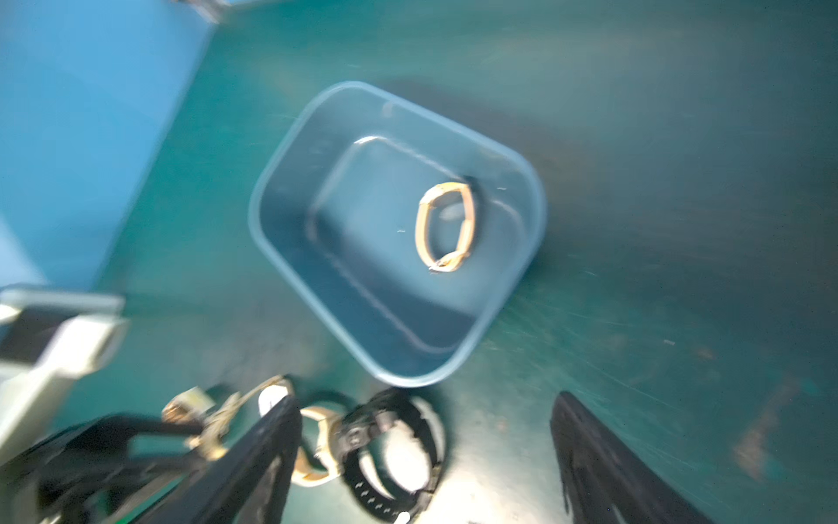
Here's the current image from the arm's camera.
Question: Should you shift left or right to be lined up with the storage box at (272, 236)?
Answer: left

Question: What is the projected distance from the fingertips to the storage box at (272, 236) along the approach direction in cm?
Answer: ~17.7 centimeters

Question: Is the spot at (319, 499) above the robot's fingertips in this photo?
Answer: no

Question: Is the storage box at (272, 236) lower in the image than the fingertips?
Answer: no

